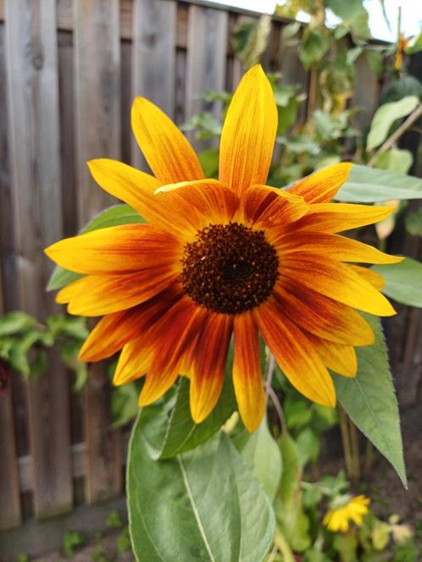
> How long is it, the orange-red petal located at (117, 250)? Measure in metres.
0.057
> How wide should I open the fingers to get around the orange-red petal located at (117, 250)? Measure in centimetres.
1.9
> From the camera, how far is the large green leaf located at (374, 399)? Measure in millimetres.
318
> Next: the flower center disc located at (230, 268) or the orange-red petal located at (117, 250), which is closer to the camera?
orange-red petal
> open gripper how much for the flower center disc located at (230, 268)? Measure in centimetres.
4.3
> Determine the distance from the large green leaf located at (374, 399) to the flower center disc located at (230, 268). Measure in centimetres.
9.1
